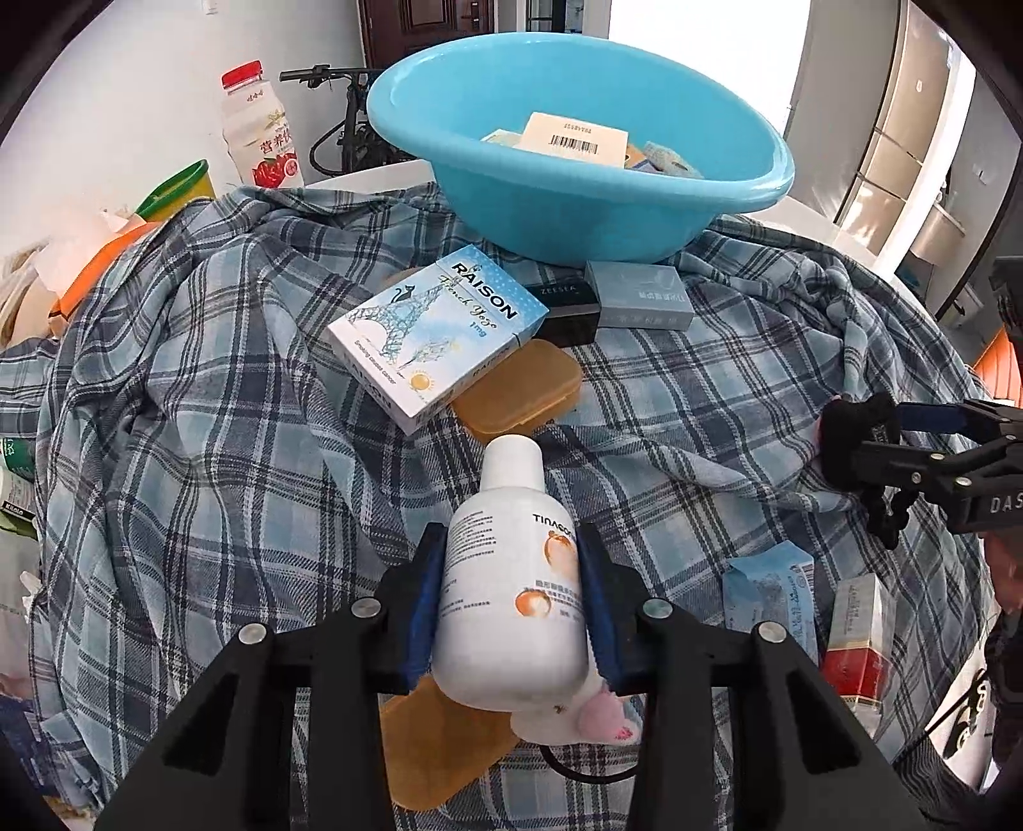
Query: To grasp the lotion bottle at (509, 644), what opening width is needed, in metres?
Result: Something like 0.034 metres.
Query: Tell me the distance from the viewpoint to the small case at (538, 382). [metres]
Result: Approximately 0.183 metres.
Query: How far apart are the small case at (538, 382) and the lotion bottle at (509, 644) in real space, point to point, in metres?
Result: My estimate is 0.128 metres.
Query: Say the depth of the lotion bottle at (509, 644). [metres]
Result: Maybe 0.075 metres.
